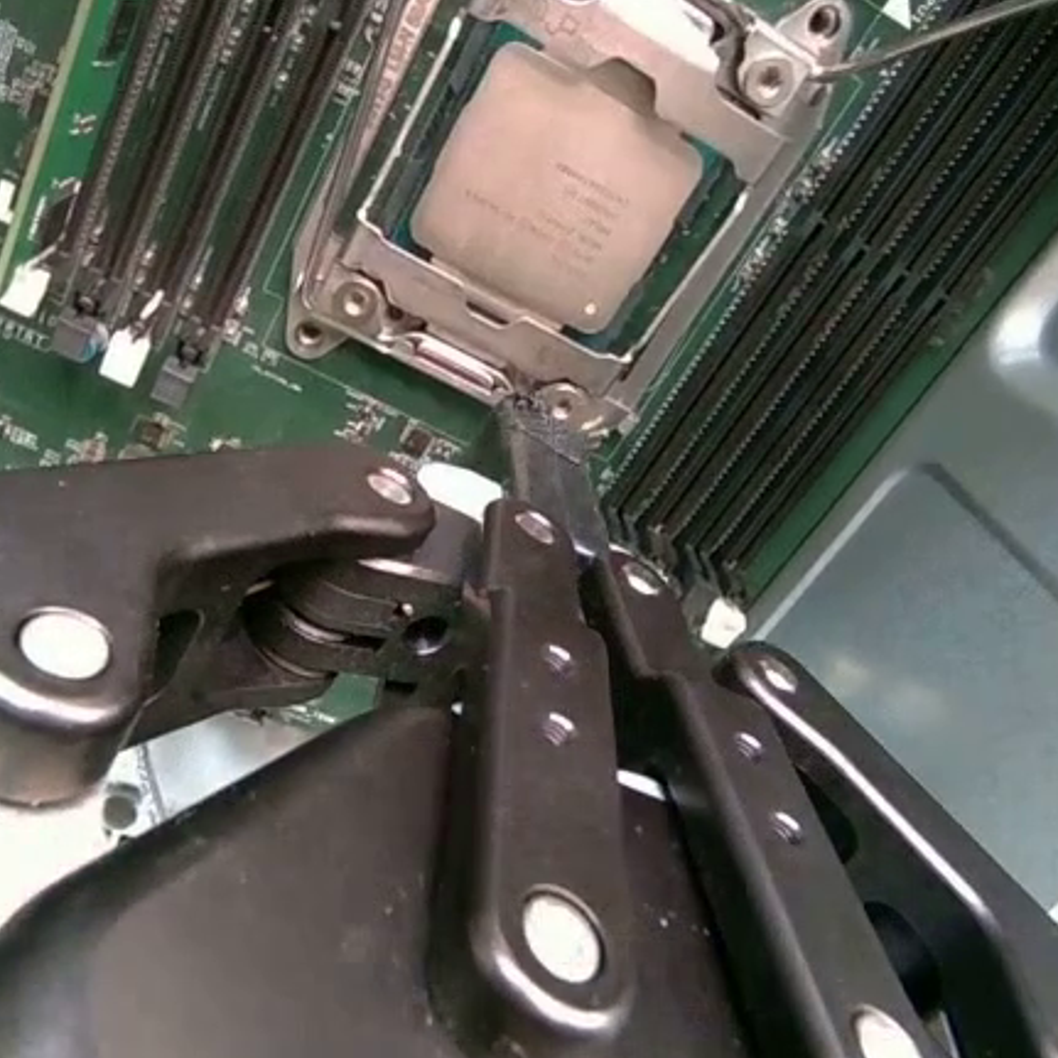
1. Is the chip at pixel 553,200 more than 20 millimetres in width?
Yes.
